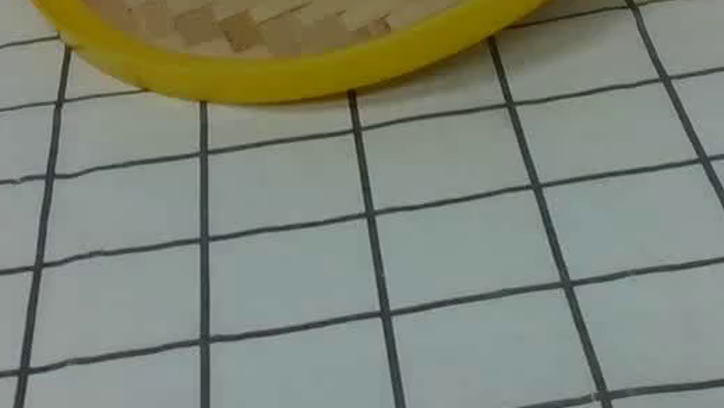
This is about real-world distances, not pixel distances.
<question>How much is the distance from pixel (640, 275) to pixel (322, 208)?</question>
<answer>90 mm</answer>
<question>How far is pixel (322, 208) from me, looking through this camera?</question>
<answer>351 mm</answer>
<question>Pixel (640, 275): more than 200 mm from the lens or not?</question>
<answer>Yes</answer>
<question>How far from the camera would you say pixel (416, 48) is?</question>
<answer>375 mm</answer>
